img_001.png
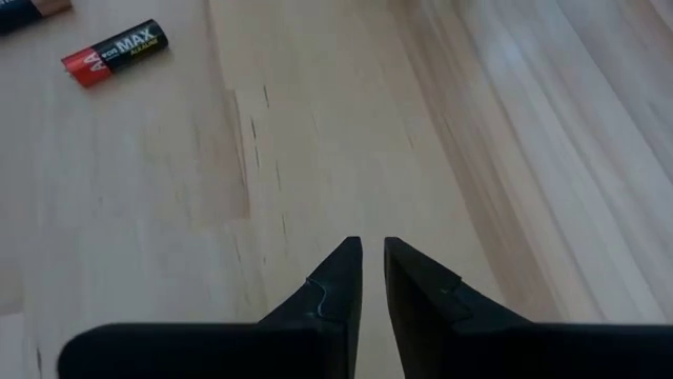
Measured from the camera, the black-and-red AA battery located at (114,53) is 16.8 cm away.
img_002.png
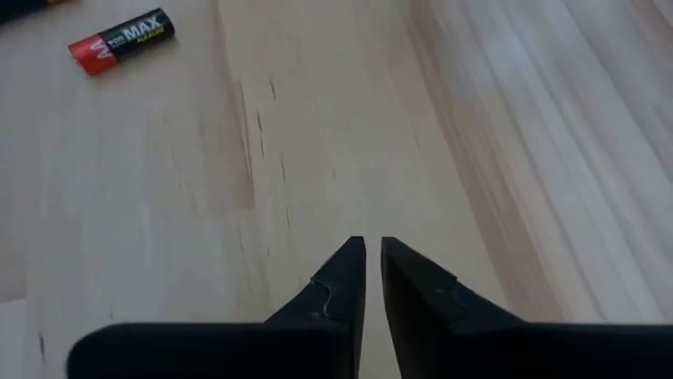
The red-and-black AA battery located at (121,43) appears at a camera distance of 16.8 cm.
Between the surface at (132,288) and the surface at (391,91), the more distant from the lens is the surface at (391,91).
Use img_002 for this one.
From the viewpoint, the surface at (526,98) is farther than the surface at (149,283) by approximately 7.4 cm.
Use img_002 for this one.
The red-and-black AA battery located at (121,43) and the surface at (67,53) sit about 3.2 cm from each other.
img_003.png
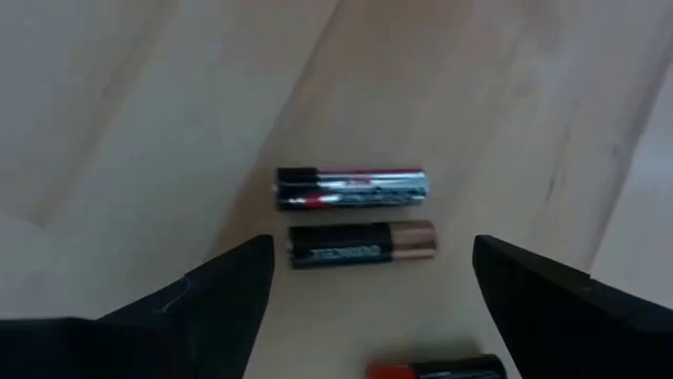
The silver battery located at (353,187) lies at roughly 10.9 cm from the camera.
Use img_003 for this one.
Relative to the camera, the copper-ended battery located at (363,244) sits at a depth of 10.9 cm.
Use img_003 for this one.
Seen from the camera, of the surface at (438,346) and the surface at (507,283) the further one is the surface at (438,346).
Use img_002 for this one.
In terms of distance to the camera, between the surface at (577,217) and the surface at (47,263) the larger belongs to the surface at (577,217).
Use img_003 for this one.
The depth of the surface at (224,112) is 11.5 cm.
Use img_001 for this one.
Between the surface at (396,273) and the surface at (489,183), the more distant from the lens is the surface at (489,183).
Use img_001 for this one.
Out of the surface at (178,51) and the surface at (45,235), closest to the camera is the surface at (45,235).
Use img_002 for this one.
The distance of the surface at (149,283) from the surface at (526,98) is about 23.6 cm.
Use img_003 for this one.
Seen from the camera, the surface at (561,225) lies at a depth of 13.7 cm.
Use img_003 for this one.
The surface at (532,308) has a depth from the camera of 7.8 cm.
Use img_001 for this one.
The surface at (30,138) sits 15.9 cm from the camera.
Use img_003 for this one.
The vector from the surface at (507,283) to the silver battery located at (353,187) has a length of 5.1 cm.
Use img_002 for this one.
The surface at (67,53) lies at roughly 17.3 cm from the camera.
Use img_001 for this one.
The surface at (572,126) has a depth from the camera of 21.7 cm.
